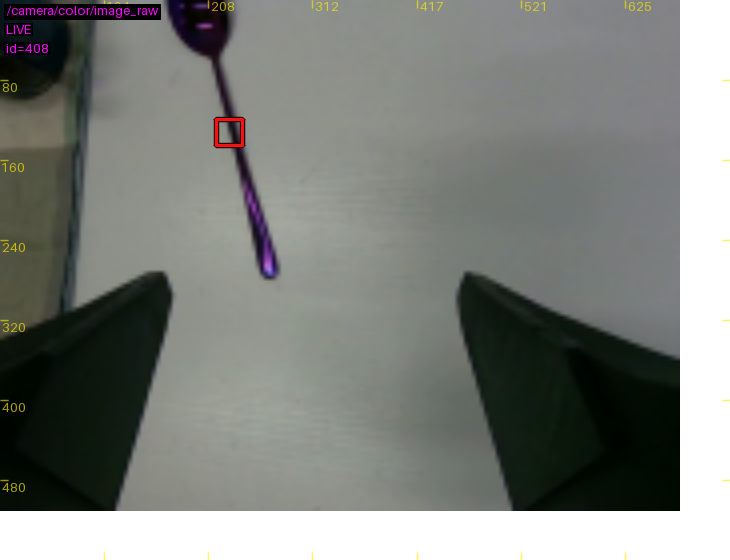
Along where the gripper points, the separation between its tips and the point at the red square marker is 16.4 centimetres.
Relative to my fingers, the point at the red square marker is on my left.
